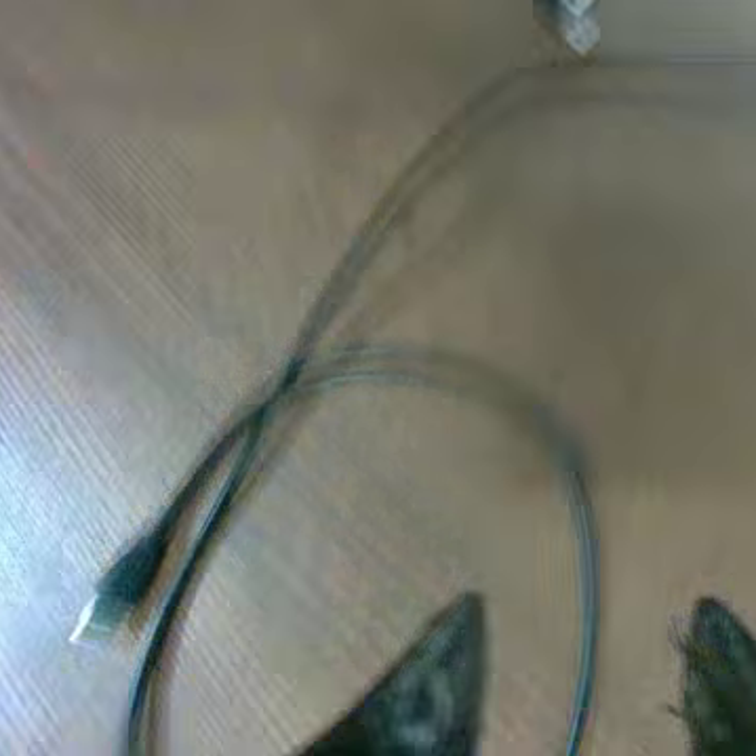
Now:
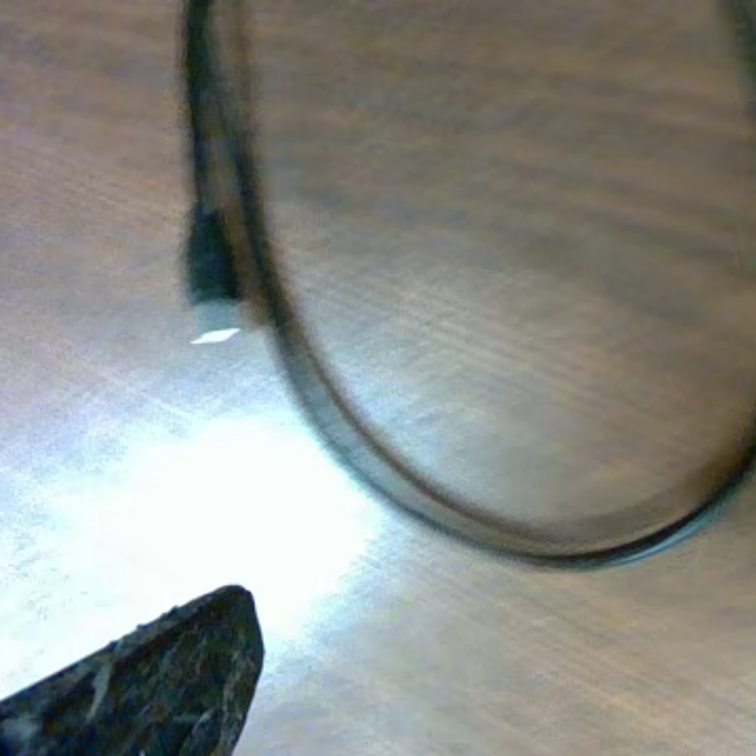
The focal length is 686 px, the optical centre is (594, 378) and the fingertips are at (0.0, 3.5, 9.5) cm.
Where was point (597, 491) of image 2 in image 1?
out of view
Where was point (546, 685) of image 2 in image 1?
out of view
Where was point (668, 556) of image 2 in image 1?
out of view
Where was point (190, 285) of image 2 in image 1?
[110, 578]
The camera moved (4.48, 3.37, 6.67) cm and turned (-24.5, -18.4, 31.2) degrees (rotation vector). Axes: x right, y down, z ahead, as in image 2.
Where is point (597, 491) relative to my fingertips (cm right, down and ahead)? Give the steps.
Match in image 1: out of view, so can't triangulate
Estimated depth: about 13.1 cm
Right of the camera = (x - centre x) * depth / focal length = (597 - 594) * 13.1 / 686 = 0.1 cm
Down from the camera = (y - centre y) * depth / focal length = (491 - 378) * 13.1 / 686 = 2.2 cm
Offset = (right, down, depth) - fingertips = (0.1, 2.2, 13.1) - (0.0, 3.5, 9.5) = (0.1, -1.3, 3.6) cm
Between the fingers? no
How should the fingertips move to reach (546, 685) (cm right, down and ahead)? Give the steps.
Match in image 1: out of view, so can't triangulate
Estimated depth: about 13.9 cm
Right of the camera = (x - centre x) * depth / focal length = (546 - 594) * 13.9 / 686 = -1.0 cm
Down from the camera = (y - centre y) * depth / focal length = (685 - 378) * 13.9 / 686 = 6.2 cm
Offset = (right, down, depth) - fingertips = (-1.0, 6.2, 13.9) - (0.0, 3.5, 9.5) = (-1.0, 2.7, 4.4) cm
Between the fingers? no
